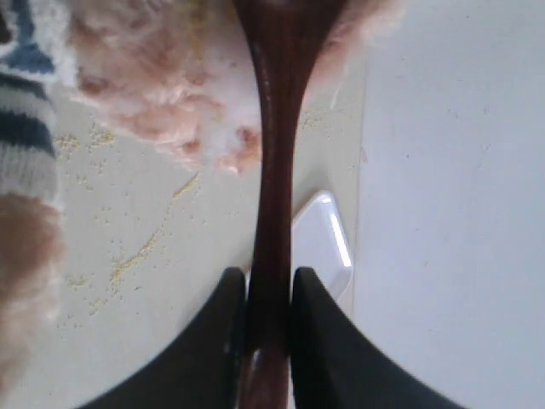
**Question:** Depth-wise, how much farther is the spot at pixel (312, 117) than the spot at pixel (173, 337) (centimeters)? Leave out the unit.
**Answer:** 7.3

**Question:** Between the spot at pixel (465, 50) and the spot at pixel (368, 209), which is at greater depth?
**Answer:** spot at pixel (368, 209)

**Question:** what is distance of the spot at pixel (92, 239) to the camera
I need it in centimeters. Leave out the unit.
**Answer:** 31.2

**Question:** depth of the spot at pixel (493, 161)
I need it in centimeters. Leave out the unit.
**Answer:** 46.3

